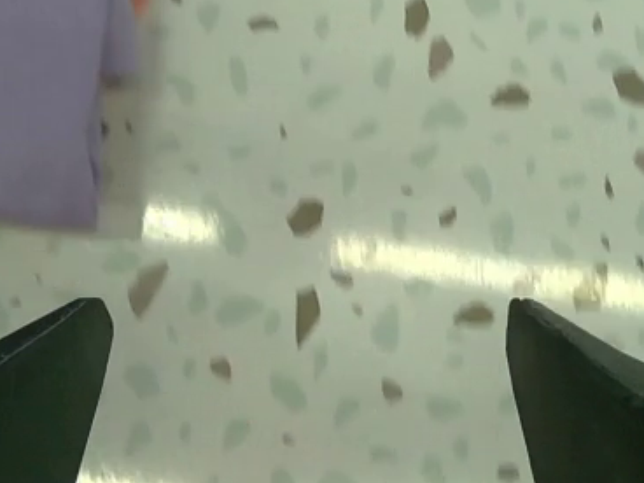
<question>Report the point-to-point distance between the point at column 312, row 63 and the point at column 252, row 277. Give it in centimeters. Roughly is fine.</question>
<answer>11 cm</answer>
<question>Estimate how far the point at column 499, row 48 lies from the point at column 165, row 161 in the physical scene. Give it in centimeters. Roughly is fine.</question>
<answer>Close to 17 cm.</answer>
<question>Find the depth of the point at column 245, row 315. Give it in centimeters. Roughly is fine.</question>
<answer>Approximately 32 cm.</answer>
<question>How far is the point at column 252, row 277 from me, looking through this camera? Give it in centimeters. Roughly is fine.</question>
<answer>About 32 cm.</answer>
